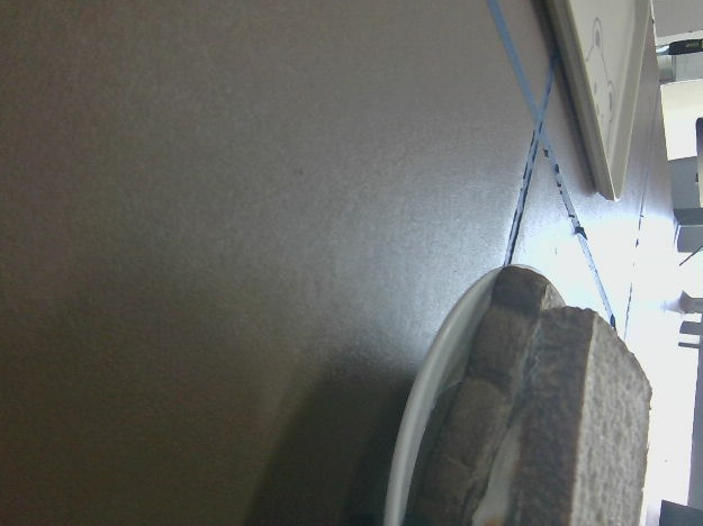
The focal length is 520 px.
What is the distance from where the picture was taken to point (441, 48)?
0.199 meters

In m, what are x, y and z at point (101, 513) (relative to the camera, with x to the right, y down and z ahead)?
(-0.047, 0.047, 0.098)

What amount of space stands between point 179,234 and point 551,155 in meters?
0.274

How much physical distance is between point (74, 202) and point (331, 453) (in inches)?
4.01

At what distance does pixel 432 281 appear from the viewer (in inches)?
7.97

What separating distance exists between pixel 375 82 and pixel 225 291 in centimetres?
8.5

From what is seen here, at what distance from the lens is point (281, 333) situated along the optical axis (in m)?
0.136

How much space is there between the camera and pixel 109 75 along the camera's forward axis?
0.096m

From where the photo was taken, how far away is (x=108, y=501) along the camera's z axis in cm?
9.9

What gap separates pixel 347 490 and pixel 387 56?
138 mm

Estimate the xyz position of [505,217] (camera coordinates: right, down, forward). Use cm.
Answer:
(7.8, -2.3, 26.4)

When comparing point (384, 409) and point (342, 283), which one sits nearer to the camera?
point (342, 283)

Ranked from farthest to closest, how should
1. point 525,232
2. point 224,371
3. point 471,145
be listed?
point 525,232, point 471,145, point 224,371

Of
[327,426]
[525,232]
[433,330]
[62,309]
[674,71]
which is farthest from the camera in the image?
[674,71]

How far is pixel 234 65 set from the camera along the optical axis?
0.390ft

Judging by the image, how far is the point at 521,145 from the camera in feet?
0.908

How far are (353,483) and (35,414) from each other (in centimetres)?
10.4

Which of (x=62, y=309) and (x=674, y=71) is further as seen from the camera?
(x=674, y=71)

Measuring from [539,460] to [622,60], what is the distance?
1.512 ft

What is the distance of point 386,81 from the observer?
17.0 centimetres

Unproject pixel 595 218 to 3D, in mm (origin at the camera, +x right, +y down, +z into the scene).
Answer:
(203, -37, 435)

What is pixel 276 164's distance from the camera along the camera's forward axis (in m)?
0.131

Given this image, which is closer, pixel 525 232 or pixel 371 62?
pixel 371 62
